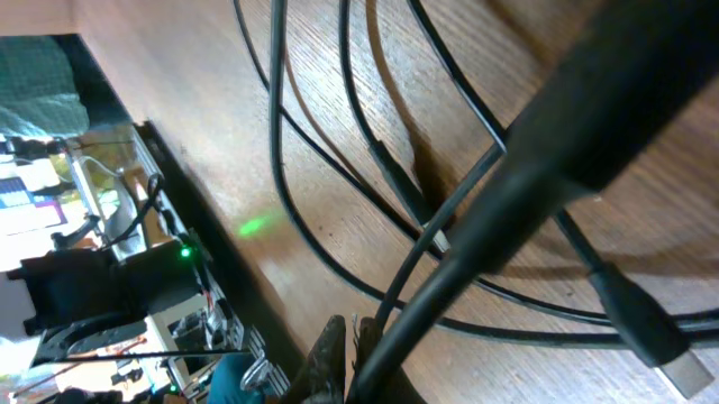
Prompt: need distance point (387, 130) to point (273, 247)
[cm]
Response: 17.0

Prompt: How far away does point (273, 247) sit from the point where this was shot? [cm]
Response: 28.8

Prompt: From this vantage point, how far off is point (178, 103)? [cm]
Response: 34.9

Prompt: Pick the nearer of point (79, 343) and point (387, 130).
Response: point (387, 130)

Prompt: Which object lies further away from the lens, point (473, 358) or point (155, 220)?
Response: point (155, 220)

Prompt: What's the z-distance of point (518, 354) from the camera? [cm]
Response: 13.9

